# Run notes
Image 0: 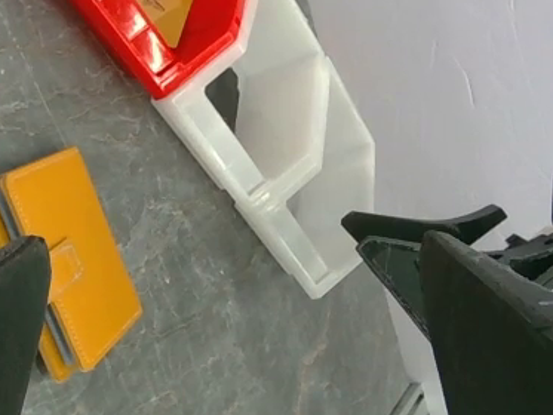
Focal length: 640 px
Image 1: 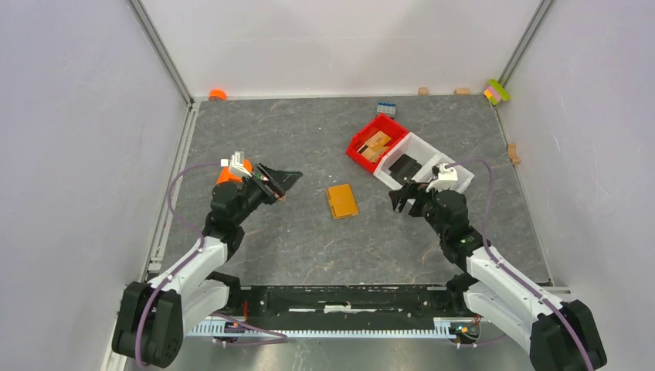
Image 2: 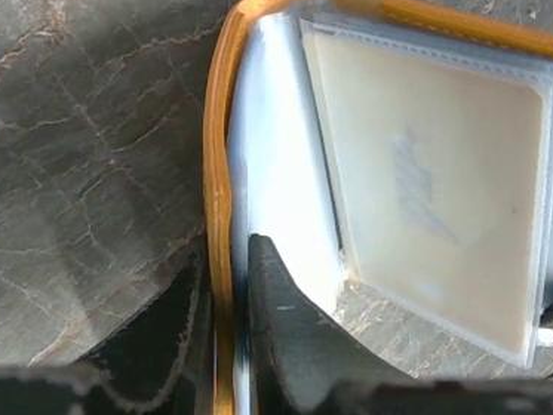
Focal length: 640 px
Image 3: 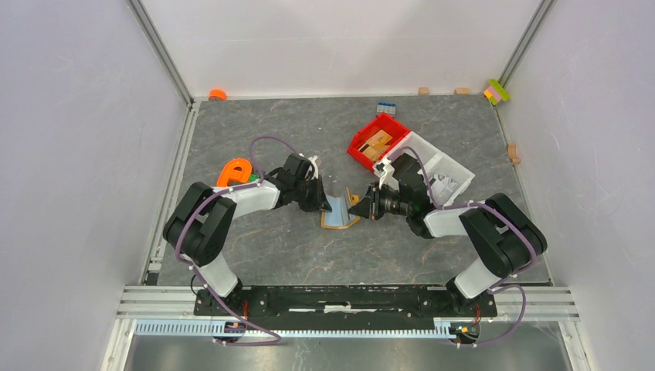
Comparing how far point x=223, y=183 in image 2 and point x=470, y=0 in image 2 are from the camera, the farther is point x=470, y=0 in image 2.
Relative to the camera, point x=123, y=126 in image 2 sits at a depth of 13.8 centimeters.
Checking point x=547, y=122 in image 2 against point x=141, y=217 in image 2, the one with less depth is point x=547, y=122 in image 2.
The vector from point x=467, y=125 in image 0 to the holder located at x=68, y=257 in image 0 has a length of 63.1 centimeters.
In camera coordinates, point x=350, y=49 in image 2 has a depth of 13.8 centimeters.
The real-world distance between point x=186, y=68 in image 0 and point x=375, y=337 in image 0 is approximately 46.7 centimeters.
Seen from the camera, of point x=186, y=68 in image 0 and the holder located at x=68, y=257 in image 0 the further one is point x=186, y=68 in image 0.
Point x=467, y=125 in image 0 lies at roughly 82.7 centimeters from the camera.
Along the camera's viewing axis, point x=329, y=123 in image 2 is 15.8 centimeters out.
